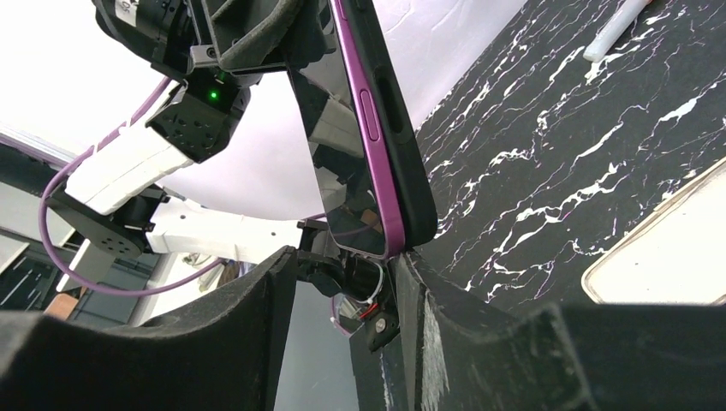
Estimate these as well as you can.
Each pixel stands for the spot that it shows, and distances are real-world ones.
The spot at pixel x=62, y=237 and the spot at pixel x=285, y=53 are 3280 millimeters apart.
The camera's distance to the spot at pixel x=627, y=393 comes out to 29 millimeters.
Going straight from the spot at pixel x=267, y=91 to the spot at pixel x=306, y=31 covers 554 millimeters.
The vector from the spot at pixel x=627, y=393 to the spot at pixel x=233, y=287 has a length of 88 millimeters.
